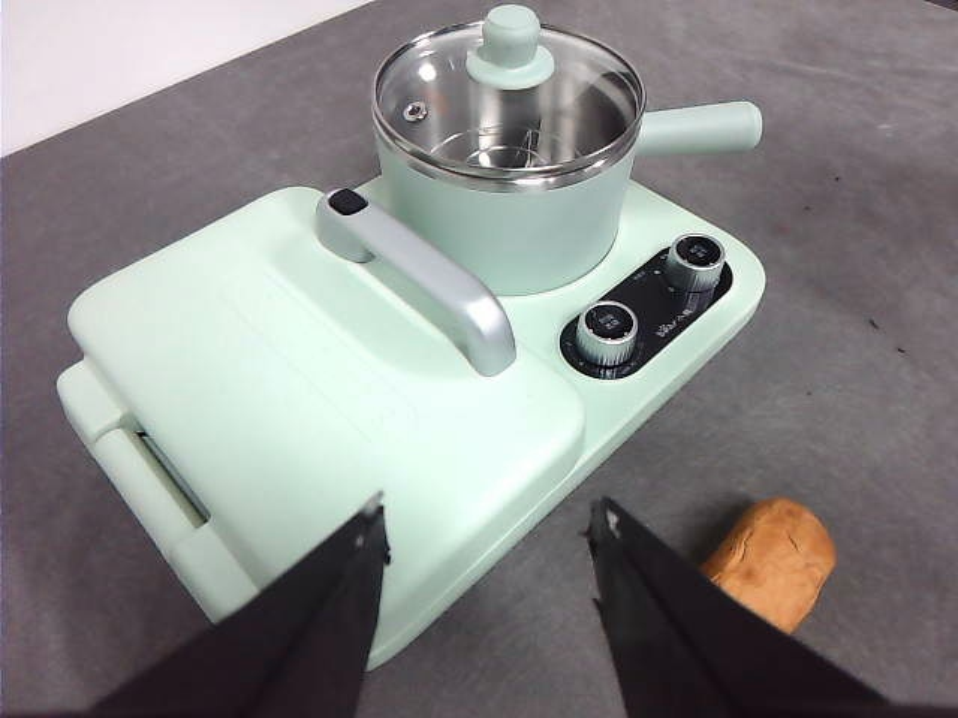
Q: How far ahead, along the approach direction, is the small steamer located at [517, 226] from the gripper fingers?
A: 10.6 inches
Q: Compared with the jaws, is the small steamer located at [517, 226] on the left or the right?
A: Right
